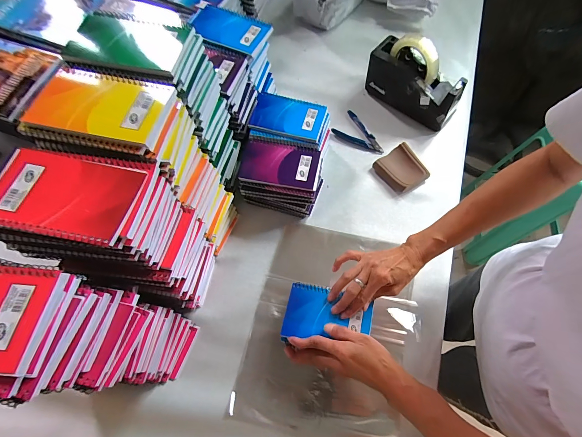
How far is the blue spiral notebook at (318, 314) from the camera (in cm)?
43.0
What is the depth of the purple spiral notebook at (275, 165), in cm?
49.3
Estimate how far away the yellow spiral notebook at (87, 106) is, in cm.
30.3
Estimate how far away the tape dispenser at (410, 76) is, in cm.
60.0
